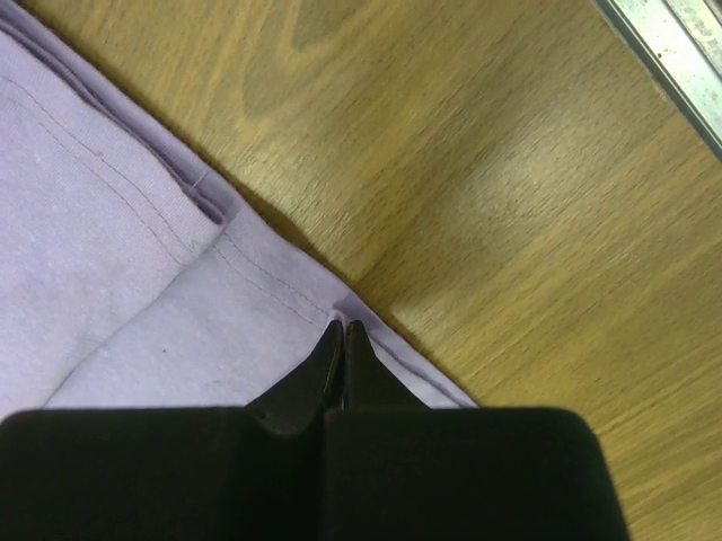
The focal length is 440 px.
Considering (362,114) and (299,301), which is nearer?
(362,114)

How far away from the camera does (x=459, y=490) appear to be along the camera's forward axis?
30mm

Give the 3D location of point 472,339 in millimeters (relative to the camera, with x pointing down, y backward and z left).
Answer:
(23, -155, -38)

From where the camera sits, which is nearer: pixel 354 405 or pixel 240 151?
pixel 354 405

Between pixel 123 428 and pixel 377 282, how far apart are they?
11.6cm

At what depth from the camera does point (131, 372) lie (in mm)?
170

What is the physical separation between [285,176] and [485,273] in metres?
0.070

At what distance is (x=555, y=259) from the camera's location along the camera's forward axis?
0.140m

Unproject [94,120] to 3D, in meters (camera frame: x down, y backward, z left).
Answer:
(-0.043, -0.124, 0.077)

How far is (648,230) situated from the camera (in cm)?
13.3

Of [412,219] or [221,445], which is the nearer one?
[221,445]

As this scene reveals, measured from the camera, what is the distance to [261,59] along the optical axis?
0.119 m

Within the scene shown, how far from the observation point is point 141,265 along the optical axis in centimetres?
14.7

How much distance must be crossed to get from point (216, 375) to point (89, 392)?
0.056 m

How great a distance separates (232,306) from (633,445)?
0.535 feet

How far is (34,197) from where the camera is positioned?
141 mm

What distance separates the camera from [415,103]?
12.2 centimetres

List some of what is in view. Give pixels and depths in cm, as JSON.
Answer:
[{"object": "metal rail", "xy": [677, 45], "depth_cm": 11.6}, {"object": "shirt", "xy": [102, 225], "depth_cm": 14.3}]
